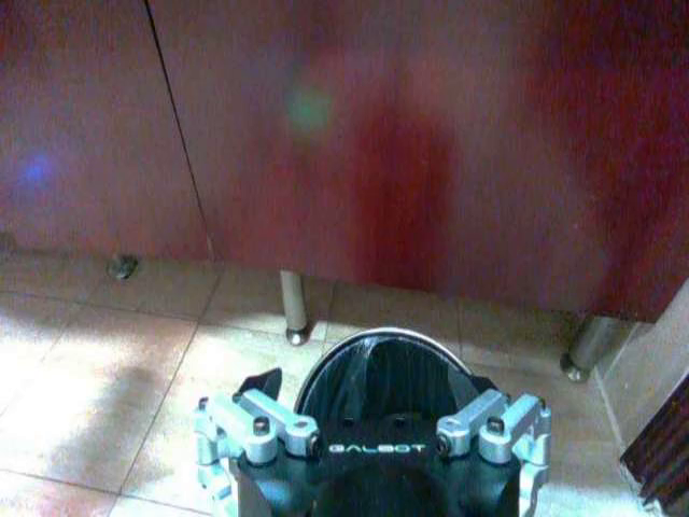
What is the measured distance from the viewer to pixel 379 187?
534mm

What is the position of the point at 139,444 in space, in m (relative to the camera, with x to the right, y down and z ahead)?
(-0.414, 0.266, 0.692)

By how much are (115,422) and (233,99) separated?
57.3 centimetres

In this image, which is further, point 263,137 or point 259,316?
point 259,316

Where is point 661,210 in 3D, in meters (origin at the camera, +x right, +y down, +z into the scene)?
(0.443, -0.059, 0.489)

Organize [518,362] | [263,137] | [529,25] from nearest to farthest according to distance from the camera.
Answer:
[529,25], [263,137], [518,362]

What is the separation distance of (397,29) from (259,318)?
622 mm

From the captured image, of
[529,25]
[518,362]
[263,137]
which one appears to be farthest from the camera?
[518,362]

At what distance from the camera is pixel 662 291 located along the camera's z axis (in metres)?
0.56

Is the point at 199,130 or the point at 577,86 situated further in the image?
the point at 199,130

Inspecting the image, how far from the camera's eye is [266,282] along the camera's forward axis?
0.95 metres

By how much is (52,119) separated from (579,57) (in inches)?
29.62

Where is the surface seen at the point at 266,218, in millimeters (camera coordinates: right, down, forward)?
(-137, -61, 595)

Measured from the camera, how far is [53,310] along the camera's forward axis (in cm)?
89.7

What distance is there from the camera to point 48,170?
1.985ft

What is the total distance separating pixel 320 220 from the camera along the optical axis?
22.86 inches

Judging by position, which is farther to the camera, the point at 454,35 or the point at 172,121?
the point at 172,121

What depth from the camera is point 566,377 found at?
0.77 m

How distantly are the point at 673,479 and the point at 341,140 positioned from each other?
666mm

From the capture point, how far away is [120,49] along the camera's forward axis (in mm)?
478

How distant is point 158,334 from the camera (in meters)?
0.85

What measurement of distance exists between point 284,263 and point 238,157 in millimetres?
170

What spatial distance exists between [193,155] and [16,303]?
0.75 metres
